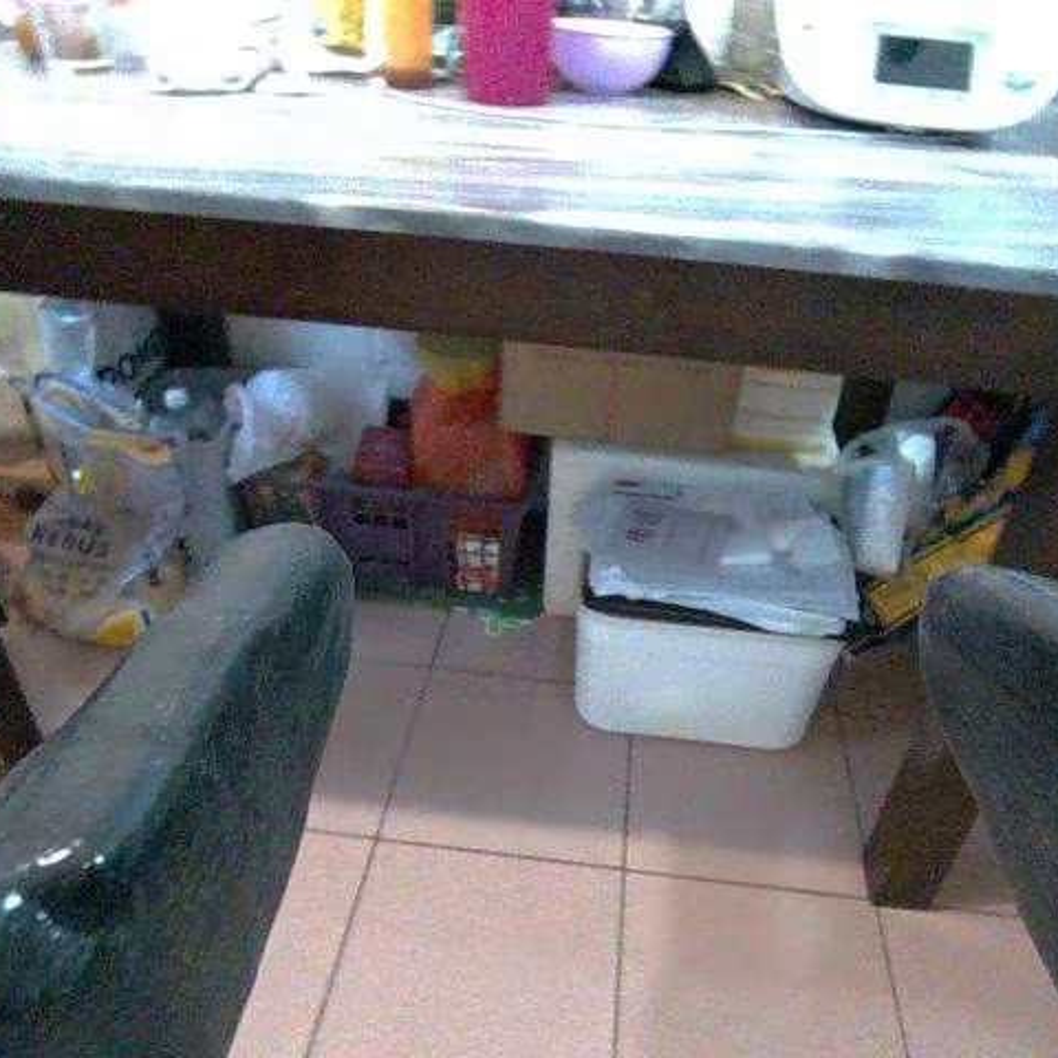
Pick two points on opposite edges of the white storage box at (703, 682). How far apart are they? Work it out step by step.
Actual size ≈ 28.8 cm
Endpoints: (579, 664), (819, 700)
Size in pixels = √((819 − 579)² + (700 − 664)²) = 243 px
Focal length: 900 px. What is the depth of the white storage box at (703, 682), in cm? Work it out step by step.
Distance from the camera = focal length × actual size / size in pixels = 900 × 28.8 / 243 = 106.7 cm
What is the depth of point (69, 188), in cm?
55.7
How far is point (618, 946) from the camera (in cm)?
91.7
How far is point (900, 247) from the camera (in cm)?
54.6
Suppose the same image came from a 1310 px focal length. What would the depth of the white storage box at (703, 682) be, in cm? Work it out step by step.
Distance from the camera = focal length × actual size / size in pixels = 1310 × 28.8 / 243 = 155.3 cm
